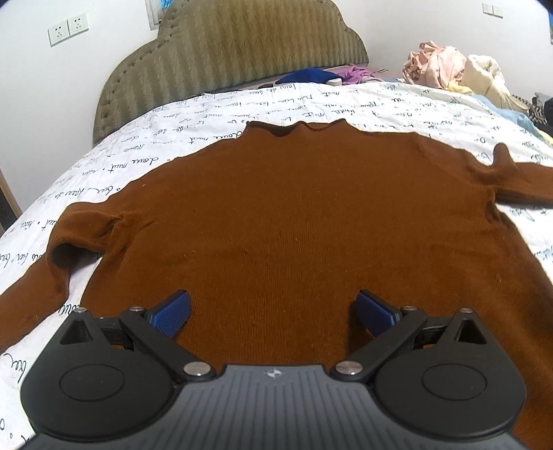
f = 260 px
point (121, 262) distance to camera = 19.5 centimeters
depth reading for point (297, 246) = 19.7 centimeters
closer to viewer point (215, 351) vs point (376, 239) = point (215, 351)
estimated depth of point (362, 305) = 13.0 centimeters
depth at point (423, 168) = 26.4 centimeters
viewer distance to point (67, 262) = 19.4 centimeters
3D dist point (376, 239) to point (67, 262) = 28.6 centimeters
